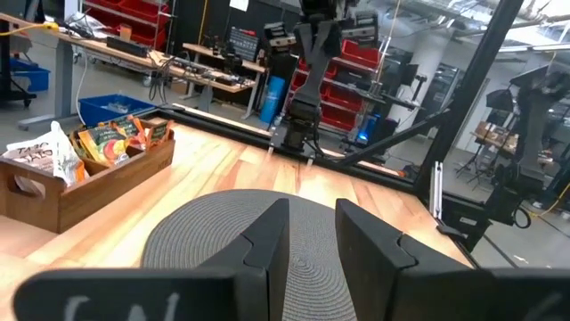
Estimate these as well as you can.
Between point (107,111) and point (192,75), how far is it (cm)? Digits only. 116.0
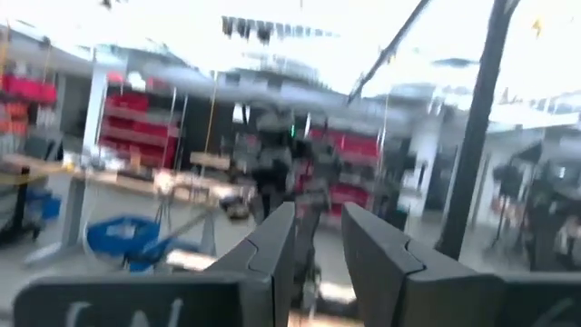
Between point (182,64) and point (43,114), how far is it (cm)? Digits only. 259.3
